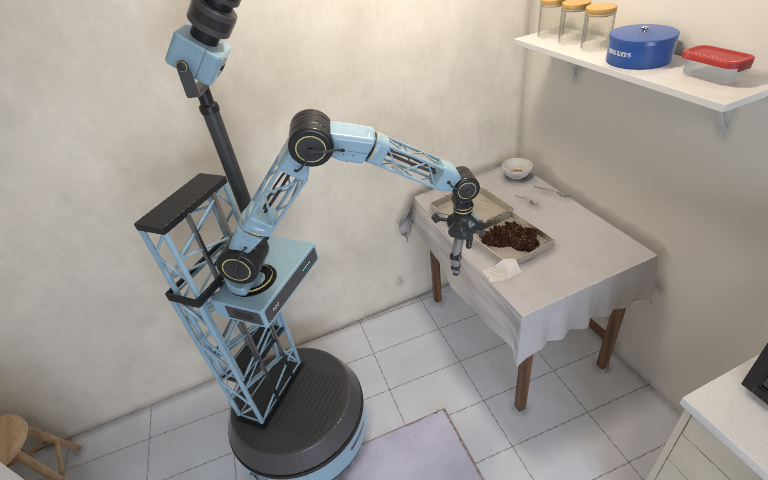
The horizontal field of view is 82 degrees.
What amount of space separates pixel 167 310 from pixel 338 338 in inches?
36.60

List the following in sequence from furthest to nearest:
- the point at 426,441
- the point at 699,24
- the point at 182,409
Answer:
the point at 182,409 → the point at 426,441 → the point at 699,24

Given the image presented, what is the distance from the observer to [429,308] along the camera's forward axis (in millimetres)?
2683

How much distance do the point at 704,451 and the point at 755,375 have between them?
26.1cm

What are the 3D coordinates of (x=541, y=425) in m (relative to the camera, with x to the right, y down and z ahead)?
(0.723, 0.852, 2.041)

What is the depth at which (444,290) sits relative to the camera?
2.785m

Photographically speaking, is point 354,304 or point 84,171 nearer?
point 84,171

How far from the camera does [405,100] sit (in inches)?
79.53

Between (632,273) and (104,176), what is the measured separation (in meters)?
2.064

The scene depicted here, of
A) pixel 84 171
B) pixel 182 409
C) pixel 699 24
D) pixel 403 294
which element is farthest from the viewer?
pixel 403 294

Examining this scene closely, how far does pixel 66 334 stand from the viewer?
197.1 centimetres

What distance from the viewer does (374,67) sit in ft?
6.166

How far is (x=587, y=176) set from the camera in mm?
2053

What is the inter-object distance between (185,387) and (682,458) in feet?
7.391

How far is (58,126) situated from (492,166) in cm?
194.9

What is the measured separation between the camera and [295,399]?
195.6 cm

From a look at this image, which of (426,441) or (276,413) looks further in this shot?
(426,441)

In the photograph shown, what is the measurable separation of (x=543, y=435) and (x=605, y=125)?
4.536 ft

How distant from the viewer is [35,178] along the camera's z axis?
5.245 ft

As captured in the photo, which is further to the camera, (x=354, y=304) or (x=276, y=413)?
(x=354, y=304)

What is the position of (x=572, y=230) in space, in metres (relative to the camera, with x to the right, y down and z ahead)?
(0.820, -0.041, 1.934)

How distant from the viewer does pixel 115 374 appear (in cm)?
218.9

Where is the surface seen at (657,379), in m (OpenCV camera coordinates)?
(1.278, 0.652, 2.079)
